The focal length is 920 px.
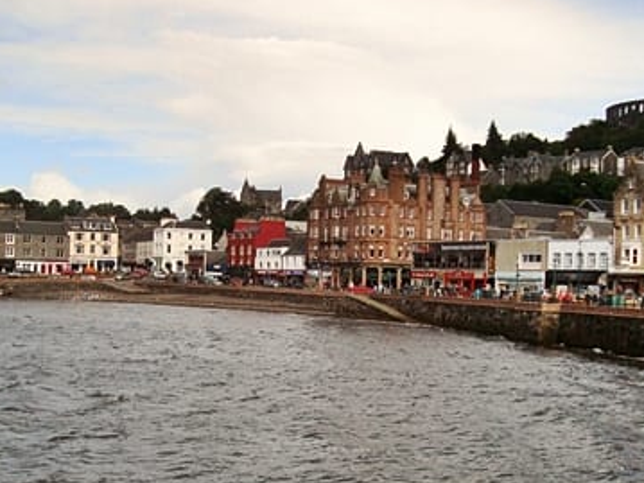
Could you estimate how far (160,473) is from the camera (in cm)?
1811

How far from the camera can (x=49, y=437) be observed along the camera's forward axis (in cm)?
2145

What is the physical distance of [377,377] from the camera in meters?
35.4

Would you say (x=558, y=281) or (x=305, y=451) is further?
(x=558, y=281)

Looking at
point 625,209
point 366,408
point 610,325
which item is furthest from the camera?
point 625,209

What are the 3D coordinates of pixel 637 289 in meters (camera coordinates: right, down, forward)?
(22.78, 3.54, 67.37)

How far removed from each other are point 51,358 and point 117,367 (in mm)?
4497

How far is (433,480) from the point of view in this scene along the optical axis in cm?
1815

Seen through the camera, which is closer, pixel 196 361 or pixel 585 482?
pixel 585 482

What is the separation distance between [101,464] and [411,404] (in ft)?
39.4

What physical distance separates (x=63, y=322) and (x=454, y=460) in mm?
50453

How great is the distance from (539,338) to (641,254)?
16.9 meters

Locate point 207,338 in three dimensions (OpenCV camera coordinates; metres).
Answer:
(-6.66, 5.63, 53.15)

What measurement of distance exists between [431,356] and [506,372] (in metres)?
6.78

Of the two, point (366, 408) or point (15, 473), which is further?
point (366, 408)

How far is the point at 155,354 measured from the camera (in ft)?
140

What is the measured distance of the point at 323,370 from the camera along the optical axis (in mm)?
37507

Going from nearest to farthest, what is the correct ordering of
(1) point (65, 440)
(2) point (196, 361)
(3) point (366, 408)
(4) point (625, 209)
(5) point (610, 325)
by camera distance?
(1) point (65, 440) < (3) point (366, 408) < (2) point (196, 361) < (5) point (610, 325) < (4) point (625, 209)

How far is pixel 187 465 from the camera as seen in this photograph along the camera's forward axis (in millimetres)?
18828

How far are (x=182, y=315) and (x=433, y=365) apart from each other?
138 ft

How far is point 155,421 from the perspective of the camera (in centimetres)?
2426

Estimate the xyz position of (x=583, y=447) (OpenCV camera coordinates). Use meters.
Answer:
(6.29, 4.97, 22.14)

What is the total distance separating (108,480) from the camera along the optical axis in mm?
17350
